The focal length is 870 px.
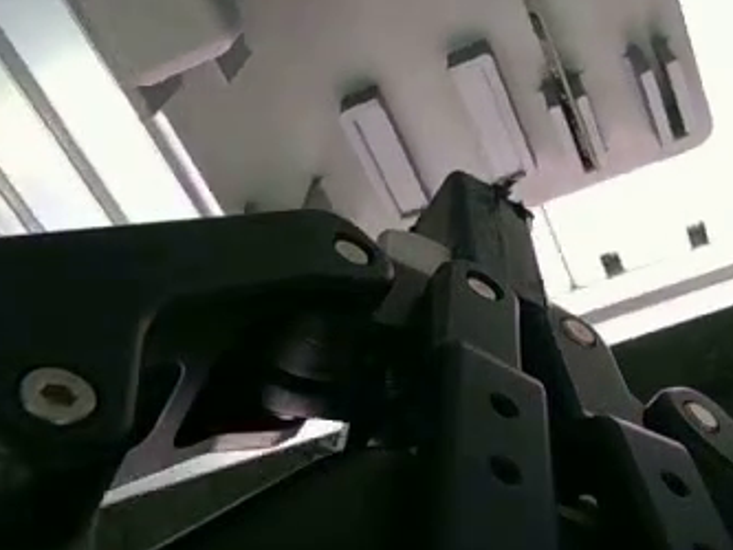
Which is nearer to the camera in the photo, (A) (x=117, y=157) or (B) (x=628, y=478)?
(B) (x=628, y=478)

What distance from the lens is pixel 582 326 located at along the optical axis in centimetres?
12.8

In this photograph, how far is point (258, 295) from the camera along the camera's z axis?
3.93 inches

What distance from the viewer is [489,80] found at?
1.100 ft

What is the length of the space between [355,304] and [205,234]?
0.068 feet

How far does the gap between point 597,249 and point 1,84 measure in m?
0.268

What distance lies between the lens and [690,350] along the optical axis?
136.6 centimetres

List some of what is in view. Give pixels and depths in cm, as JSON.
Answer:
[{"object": "ram", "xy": [535, 3], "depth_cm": 32.8}]

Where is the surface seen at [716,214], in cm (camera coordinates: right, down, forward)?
(15.5, -2.7, 37.7)

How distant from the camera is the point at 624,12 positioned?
0.327 meters

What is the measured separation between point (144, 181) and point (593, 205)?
199mm

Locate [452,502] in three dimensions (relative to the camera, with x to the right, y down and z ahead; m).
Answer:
(0.007, 0.020, 0.075)

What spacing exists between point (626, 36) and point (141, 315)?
29.1cm

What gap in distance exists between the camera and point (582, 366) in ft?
0.384

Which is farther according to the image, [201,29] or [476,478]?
[201,29]

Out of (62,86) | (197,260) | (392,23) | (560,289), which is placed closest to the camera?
(197,260)

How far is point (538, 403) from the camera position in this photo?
9.5 centimetres

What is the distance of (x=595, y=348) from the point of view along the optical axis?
12.4cm
